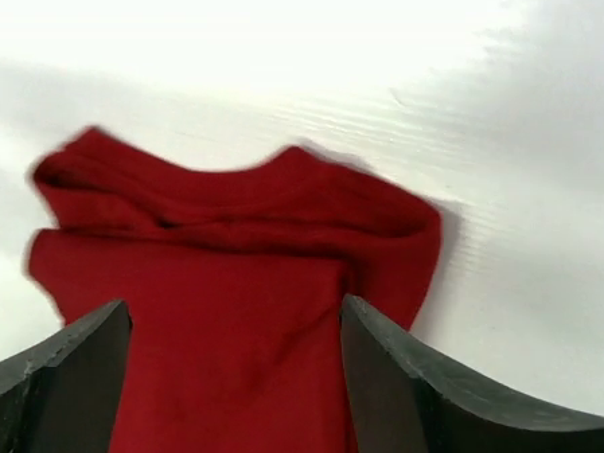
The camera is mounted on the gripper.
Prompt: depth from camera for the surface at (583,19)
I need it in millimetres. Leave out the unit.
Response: 176

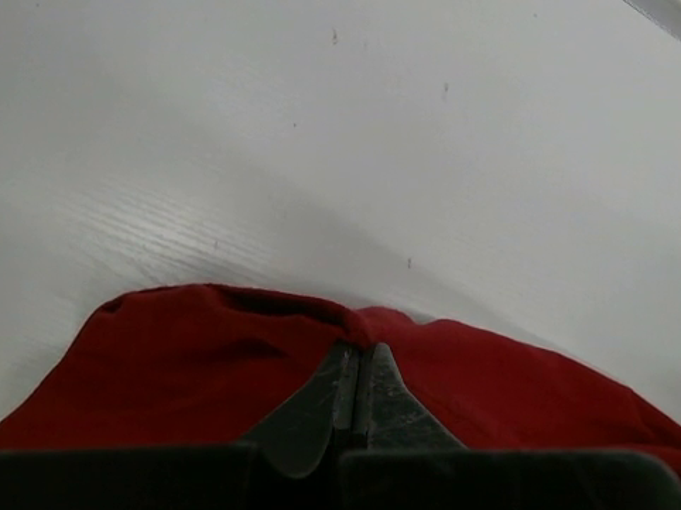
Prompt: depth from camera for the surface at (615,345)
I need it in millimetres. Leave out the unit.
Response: 374

